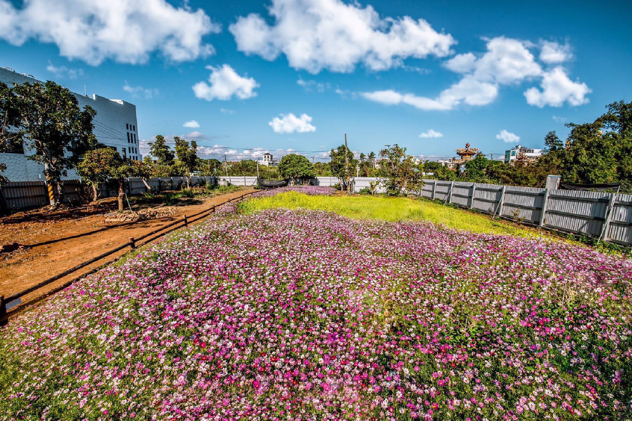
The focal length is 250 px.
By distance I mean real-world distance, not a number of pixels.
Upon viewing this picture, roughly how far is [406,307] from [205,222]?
10211 millimetres

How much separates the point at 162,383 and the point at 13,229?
614 inches

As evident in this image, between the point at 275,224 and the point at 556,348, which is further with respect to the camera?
the point at 275,224

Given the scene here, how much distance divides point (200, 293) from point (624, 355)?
8210 millimetres

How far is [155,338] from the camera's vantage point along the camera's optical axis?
4.85 meters

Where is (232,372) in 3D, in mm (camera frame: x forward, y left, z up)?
(4129, 1365, -2658)

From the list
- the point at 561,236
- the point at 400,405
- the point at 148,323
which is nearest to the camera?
the point at 400,405

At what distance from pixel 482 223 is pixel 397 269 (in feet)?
31.0

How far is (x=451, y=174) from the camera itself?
43.9 metres

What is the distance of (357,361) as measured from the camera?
431 cm

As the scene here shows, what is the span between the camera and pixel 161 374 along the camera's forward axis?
416 cm

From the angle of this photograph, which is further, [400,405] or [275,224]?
[275,224]

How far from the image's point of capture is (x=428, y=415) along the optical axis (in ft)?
11.0

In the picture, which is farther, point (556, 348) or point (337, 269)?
point (337, 269)

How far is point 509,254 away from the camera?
798cm

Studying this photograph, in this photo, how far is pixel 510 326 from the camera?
16.6 feet

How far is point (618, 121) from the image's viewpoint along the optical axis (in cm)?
3219

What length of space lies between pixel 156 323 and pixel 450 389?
5.50m

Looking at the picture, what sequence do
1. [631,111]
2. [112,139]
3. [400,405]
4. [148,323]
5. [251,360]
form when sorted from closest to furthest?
1. [400,405]
2. [251,360]
3. [148,323]
4. [631,111]
5. [112,139]

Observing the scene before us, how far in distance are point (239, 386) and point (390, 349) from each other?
2.64 meters

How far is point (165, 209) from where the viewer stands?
19125mm

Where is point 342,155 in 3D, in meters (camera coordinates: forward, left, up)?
(36.81, -3.92, 8.07)

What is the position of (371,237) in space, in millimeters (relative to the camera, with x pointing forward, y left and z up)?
(10227, -2256, -1103)
